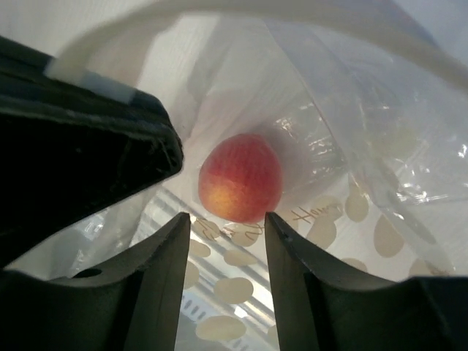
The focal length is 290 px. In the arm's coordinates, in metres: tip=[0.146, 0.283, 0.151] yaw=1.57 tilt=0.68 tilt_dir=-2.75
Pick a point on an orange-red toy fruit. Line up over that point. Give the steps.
Orange-red toy fruit: at (241, 175)
Where the gripper would land: (255, 182)
Offset right in the image ≈ -0.010 m
Offset up in the image ≈ 0.006 m
Image right, in the arm's axes = (cos(yaw), sin(yaw)) = (cos(1.57), sin(1.57)) = (0.001, 1.000)
Image up, in the arm's axes = (-sin(yaw), cos(yaw)) = (-1.000, 0.001)
Move = offset right * image right + offset up * image up = -0.010 * (0.001, 1.000) + 0.006 * (-1.000, 0.001) = (-0.006, -0.010) m
New position = tip + move = (0.146, 0.283) + (-0.006, -0.010) = (0.140, 0.273) m
Distance to move = sqrt((-0.006)^2 + (-0.010)^2) = 0.012 m
Lined up before the move (within 0.02 m)? 0.012 < 0.02, so yes
